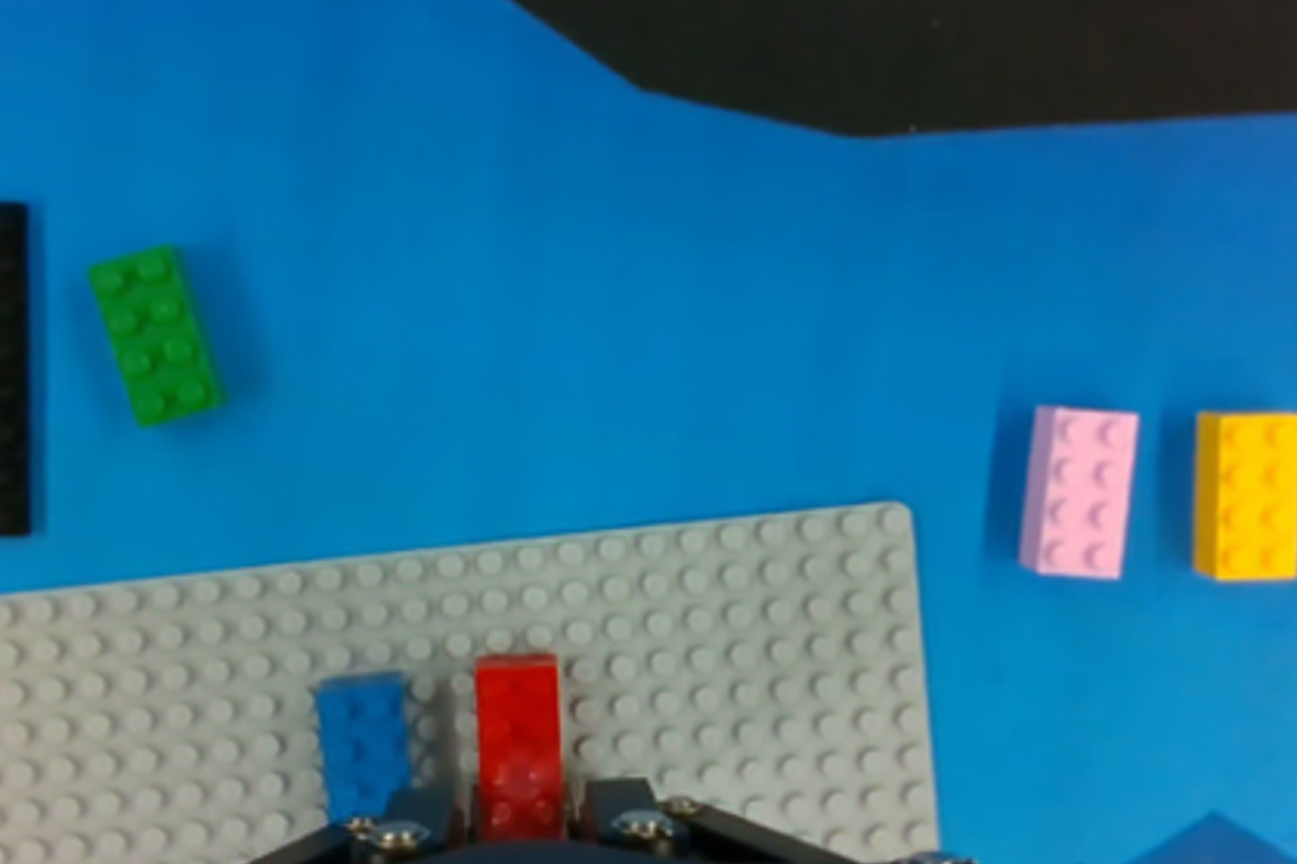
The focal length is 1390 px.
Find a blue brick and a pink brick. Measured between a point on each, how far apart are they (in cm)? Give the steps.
Blue brick: pixel (360, 701), depth ≈ 26.6 cm
Pink brick: pixel (1084, 438), depth ≈ 26.9 cm
Offset in the image plane ≈ 14.8 cm
Depth offset = 26.9 − 26.6 = 0.3 cm
Straight-line distance = √(offset in the image plane² + depth offset²) = √(14.8² + 0.3²) = 14.8 cm
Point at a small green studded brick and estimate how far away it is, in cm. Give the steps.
Position in the image: (140, 283)
Edge pixels: (130, 257), (182, 415)
Span in the image = √((182 − 130)² + (415 − 257)²) = 166 px
True span ≈ 3.1 cm
Distance = focal length × true span ÷ span in the image = 1390 × 3.1 ÷ 166 = 26.0 cm
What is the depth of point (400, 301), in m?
0.274
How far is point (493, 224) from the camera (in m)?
0.273
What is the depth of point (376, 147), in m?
0.271
